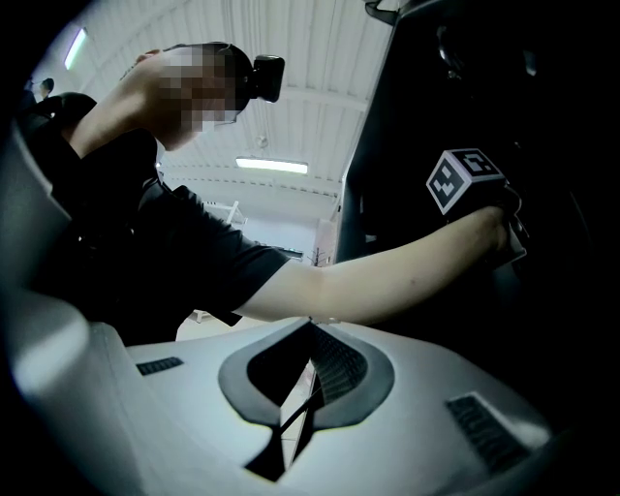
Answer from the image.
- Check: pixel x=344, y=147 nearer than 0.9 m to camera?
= no
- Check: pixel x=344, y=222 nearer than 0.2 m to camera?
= no
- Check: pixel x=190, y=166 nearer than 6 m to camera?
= yes
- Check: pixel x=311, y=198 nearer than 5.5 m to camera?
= yes
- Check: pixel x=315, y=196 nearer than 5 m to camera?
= yes
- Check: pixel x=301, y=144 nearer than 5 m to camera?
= yes
